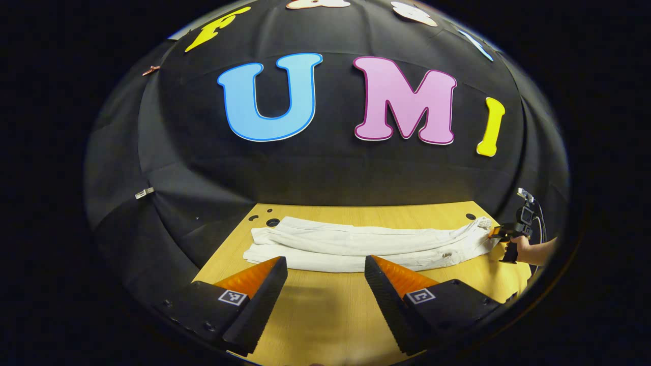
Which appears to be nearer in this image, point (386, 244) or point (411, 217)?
point (386, 244)

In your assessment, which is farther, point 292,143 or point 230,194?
point 230,194

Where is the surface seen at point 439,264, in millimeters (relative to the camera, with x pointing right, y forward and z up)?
(332, 340, -255)

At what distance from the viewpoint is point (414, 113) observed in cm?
38.7

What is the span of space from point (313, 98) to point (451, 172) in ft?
1.919

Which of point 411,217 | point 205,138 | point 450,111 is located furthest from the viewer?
point 411,217

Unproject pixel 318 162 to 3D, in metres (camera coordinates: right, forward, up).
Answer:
(-0.025, 0.531, 0.092)

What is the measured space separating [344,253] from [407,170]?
38.2cm

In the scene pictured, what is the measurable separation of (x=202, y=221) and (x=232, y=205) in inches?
7.65

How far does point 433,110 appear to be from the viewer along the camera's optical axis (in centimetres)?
37.0

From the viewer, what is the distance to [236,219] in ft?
2.319

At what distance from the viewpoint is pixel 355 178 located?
563 mm

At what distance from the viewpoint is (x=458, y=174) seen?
504 millimetres

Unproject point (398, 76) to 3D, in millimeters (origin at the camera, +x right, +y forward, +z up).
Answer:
(209, 329, 362)

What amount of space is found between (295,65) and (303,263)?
0.648m

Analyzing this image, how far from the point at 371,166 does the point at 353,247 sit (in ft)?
0.988

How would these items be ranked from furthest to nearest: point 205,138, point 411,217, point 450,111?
point 411,217, point 205,138, point 450,111

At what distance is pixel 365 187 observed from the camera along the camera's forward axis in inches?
23.13

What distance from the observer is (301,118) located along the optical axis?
428 millimetres

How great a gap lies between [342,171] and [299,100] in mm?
297

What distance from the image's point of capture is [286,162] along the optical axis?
53.7 cm

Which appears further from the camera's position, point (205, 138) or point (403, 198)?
point (403, 198)

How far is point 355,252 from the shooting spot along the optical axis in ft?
1.453
